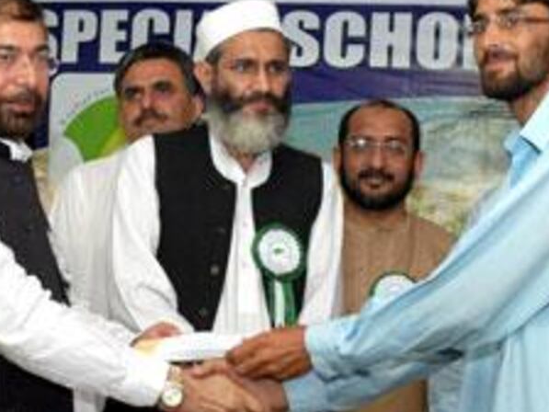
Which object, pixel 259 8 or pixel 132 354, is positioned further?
pixel 259 8

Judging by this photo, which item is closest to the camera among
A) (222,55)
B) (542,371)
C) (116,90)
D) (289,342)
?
(542,371)

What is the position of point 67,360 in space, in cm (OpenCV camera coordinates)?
(-42, 32, 244)

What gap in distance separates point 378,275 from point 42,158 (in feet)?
6.19

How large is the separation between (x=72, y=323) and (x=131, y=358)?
6.2 inches

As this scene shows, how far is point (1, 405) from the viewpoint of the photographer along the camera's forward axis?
2.44m

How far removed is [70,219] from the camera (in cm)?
360

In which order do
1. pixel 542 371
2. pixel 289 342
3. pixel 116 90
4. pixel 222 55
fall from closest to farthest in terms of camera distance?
1. pixel 542 371
2. pixel 289 342
3. pixel 222 55
4. pixel 116 90

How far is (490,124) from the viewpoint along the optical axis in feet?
15.5

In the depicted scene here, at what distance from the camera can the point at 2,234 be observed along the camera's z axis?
98.7 inches

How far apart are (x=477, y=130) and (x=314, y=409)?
2.21 m

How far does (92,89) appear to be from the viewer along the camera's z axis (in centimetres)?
487

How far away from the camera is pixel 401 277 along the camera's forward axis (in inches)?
137

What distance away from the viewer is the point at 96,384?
2.49 m

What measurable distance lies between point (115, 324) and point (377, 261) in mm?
980

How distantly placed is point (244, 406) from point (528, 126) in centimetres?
96

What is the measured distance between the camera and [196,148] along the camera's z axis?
3137 millimetres

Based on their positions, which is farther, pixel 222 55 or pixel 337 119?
pixel 337 119

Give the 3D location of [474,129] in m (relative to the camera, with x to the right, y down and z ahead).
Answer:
(0.79, -0.30, 4.73)

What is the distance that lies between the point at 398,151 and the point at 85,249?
42.7 inches

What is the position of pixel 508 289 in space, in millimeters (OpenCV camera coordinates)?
(429, 153, 2205)

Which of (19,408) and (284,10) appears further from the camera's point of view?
(284,10)

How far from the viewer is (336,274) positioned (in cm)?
304
